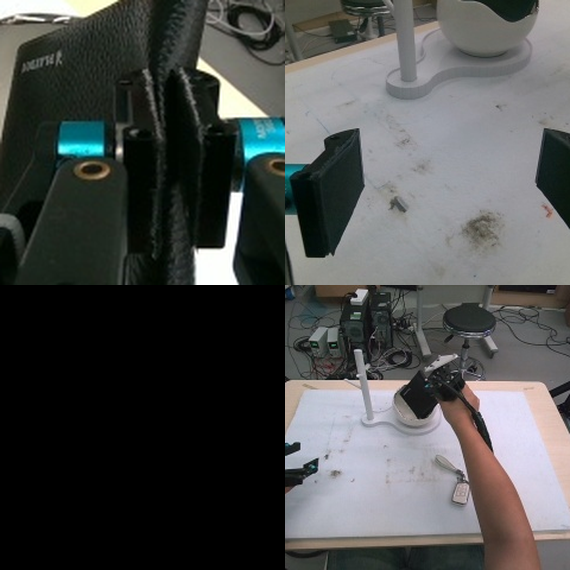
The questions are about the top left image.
Q1. How far are pixel [261, 60] and pixel [114, 203] from each other?
(1) 71.0 centimetres
(2) 144.4 centimetres
(3) 293.6 centimetres
A1. 2

Q2. How far are pixel [70, 224] and pixel [257, 274] from each other?
(1) 2.4 centimetres
(2) 3.7 centimetres
A2. 2

Q3. How far are pixel [241, 60] and pixel [95, 172] from each other?
(1) 138.6 centimetres
(2) 94.8 centimetres
(3) 202.6 centimetres
A3. 1

